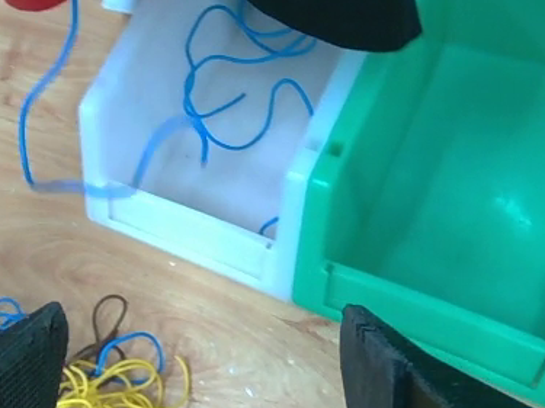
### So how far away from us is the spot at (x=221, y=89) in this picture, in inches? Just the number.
14.6

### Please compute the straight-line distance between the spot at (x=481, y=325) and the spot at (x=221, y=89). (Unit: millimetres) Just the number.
203

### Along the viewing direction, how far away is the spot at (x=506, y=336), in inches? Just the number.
9.6

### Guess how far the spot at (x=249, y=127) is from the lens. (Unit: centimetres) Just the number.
35.8

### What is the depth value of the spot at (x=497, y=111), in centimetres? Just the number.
32.9

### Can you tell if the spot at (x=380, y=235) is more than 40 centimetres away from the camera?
no

